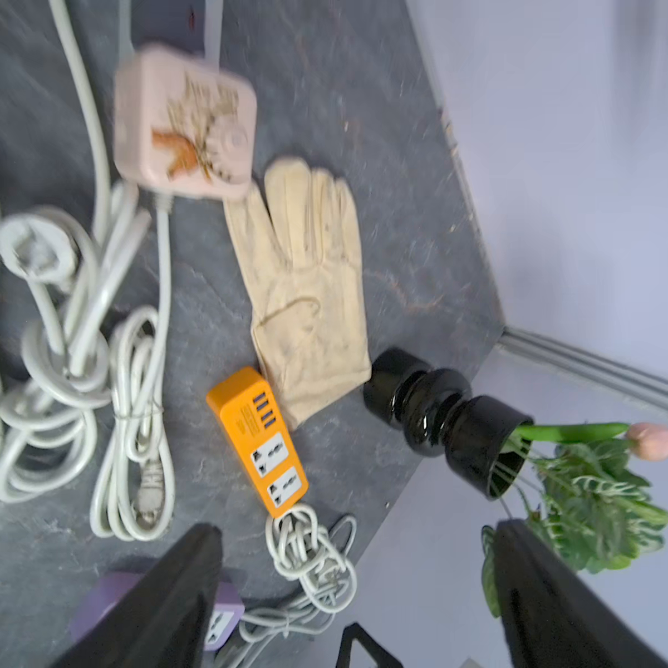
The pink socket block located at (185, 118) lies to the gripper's left.
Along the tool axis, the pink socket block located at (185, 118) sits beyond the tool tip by 147 mm.
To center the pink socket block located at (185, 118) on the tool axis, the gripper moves 81 mm to the left and 92 mm up.
